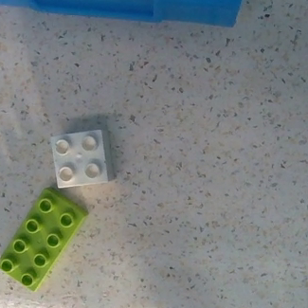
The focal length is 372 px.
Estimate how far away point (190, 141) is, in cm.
23.5
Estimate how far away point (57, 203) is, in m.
0.235
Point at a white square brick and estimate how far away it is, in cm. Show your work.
Position in the image: (81, 157)
Edge pixels: (78, 131), (86, 185)
Span in the image = √((86 − 78)² + (185 − 131)²) = 55 px
Actual span ≈ 3.2 cm
Depth = focal length × actual span ÷ span in the image = 372 × 3.2 ÷ 55 = 21.6 cm
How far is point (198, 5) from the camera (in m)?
0.179
